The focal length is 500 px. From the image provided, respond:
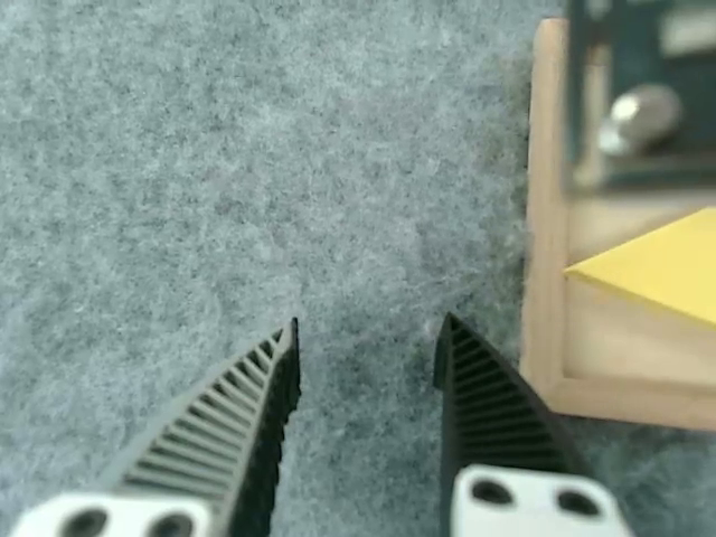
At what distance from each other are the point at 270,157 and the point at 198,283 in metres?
0.046

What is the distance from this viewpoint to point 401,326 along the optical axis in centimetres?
15.0

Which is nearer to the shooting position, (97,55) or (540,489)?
(540,489)

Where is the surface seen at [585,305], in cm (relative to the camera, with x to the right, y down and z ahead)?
(6.5, 1.0, 14.5)

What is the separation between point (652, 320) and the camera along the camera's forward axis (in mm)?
146

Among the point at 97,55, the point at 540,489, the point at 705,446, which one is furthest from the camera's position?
the point at 97,55

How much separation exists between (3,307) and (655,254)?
0.193m

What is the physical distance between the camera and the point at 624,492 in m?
0.140

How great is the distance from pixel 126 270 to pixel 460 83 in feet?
0.398

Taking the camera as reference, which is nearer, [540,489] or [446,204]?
[540,489]

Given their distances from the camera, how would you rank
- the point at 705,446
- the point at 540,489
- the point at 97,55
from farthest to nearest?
the point at 97,55 → the point at 705,446 → the point at 540,489

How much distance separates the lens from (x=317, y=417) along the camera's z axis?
0.475 feet

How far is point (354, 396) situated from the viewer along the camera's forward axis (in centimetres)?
14.6

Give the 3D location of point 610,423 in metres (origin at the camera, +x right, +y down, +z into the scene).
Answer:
(0.071, 0.043, 0.144)

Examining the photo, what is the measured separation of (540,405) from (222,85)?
0.447 ft

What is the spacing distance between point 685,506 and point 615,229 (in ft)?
0.261

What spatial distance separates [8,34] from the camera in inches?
6.69

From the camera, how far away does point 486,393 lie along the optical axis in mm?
104

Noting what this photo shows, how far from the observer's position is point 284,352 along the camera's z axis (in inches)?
4.54

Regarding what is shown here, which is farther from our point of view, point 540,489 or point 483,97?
point 483,97

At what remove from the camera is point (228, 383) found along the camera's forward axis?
4.14 inches

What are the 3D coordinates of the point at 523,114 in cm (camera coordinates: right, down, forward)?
(5.3, -5.1, 16.4)

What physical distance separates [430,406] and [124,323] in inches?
3.68
